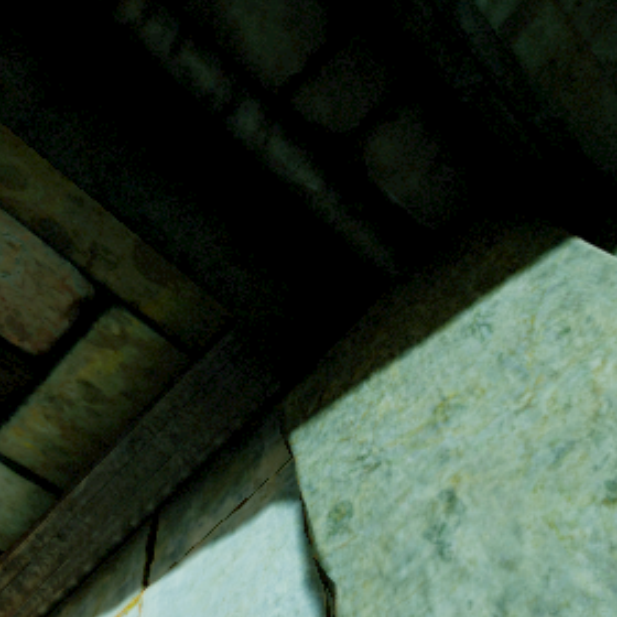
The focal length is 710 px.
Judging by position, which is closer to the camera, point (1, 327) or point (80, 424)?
point (1, 327)

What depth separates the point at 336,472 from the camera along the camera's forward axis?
154 cm

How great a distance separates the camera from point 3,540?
296 cm

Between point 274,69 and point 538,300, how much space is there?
2.70ft

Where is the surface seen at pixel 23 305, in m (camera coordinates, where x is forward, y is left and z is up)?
(2.58, 1.01, -0.01)

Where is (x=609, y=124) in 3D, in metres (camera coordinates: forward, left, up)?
(1.45, -0.59, 0.35)

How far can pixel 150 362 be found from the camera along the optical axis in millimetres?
2706

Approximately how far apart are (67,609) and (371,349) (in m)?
1.82

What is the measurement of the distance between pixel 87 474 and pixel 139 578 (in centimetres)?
56

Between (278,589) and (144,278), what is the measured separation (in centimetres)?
129

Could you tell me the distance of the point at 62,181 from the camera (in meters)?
2.44

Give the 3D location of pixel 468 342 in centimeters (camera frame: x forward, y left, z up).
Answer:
(150, -34, -8)

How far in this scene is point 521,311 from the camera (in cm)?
143

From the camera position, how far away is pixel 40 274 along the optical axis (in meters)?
2.55

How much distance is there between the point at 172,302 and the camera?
2625 mm

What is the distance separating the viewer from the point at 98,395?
2.74 m

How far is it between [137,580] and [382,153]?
1652 millimetres

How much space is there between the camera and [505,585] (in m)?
0.97

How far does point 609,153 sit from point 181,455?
1.77m
